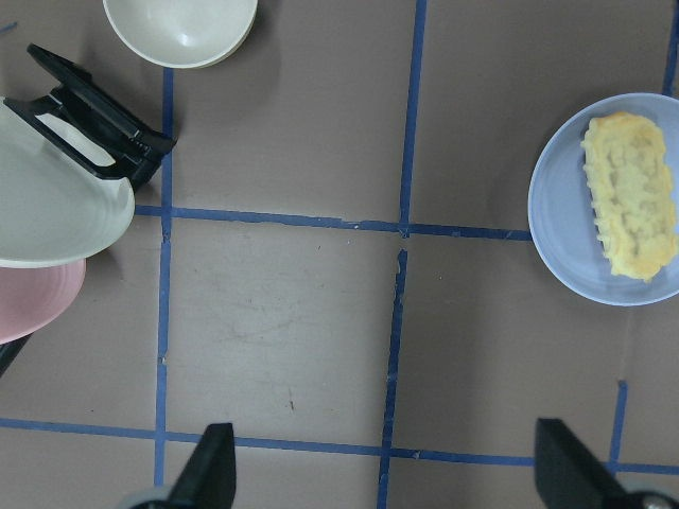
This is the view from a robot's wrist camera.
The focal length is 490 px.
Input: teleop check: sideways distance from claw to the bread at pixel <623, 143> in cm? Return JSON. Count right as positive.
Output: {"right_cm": 23.4}
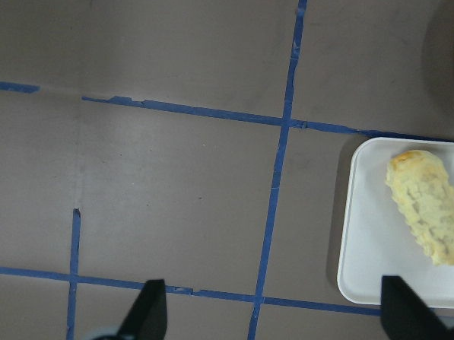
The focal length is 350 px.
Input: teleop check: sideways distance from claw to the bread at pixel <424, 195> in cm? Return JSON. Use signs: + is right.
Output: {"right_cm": 19.7}
